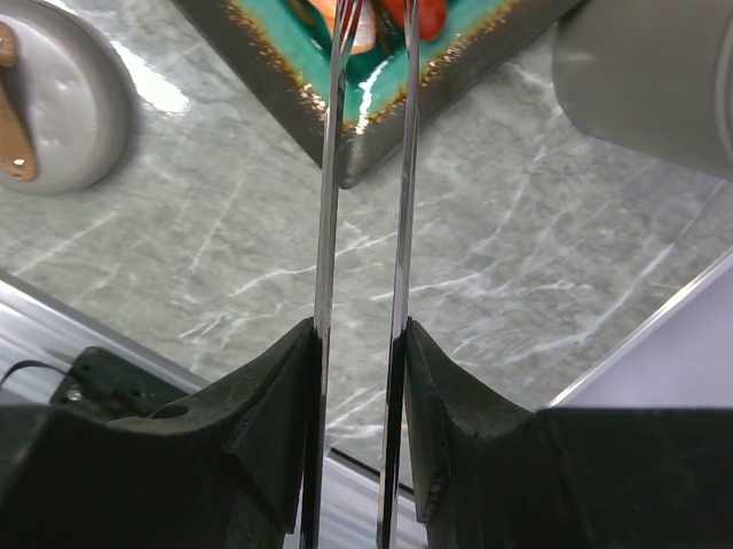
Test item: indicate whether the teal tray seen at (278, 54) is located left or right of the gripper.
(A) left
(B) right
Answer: A
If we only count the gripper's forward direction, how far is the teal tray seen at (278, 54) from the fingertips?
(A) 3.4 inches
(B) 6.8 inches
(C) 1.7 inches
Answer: B
